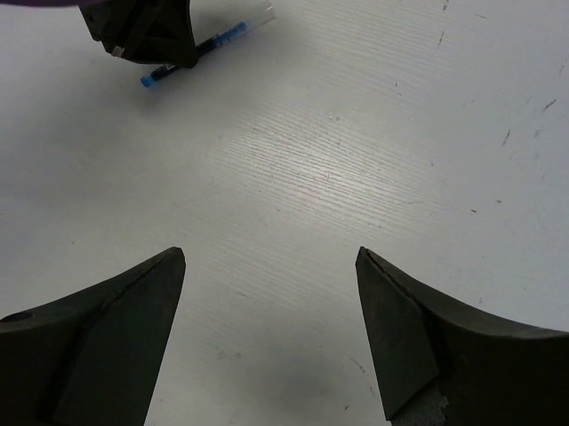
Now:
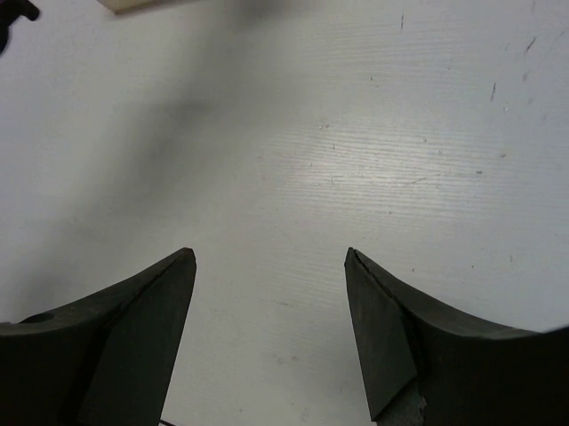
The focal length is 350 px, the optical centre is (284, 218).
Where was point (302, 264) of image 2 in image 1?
[273, 257]
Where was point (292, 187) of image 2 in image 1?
[282, 172]
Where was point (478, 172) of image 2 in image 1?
[473, 211]
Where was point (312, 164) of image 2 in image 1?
[311, 154]
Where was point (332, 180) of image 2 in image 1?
[329, 177]
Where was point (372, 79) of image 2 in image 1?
[396, 85]
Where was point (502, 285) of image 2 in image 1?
hidden
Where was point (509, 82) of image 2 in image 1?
[522, 134]
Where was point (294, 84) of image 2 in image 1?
[314, 62]
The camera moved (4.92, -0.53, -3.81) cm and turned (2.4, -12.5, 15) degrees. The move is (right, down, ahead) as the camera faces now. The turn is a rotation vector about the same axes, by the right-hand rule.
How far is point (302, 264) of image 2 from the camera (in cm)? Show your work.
Match in image 1: (273, 257)
Lens distortion: small
With the camera's turn undone = (273, 257) rotated by (-2.4, 12.5, -15) degrees = (362, 264)
Disparity in x = 362 − 302 = 60 px
Pixels from centre = 362 − 284 = 78 px
Depth = (focal length × move right − pixels from centre × move ahead) ÷ disparity = (350 × 4.92 − 78 × (-3.81)) ÷ 60 = (1722 − (-297.18)) ÷ 60 = 2019.18 ÷ 60 = 33.7 cm
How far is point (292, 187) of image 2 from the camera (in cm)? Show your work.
Match in image 1: (282, 172)
Lens distortion: small
With the camera's turn undone = (282, 172) rotated by (-2.4, 12.5, -15) degrees = (348, 178)
Disparity in x = 348 − 292 = 56 px
Pixels from centre = 348 − 284 = 64 px
Depth = (focal length × move right − pixels from centre × move ahead) ÷ disparity = (350 × 4.92 − 64 × (-3.81)) ÷ 56 = (1722 − (-243.84)) ÷ 56 = 1965.84 ÷ 56 = 35.1 cm
